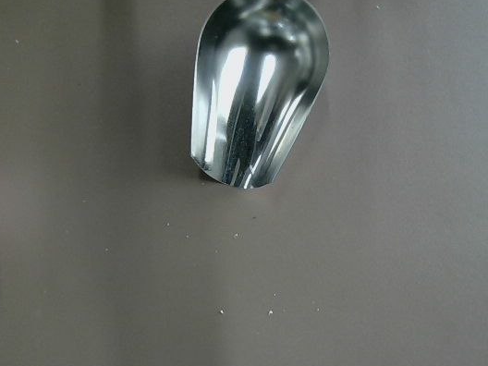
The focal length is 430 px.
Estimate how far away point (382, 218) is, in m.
0.34
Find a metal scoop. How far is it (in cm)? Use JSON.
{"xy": [256, 92], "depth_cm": 32.6}
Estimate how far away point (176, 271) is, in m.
0.35
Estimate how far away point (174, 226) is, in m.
0.35
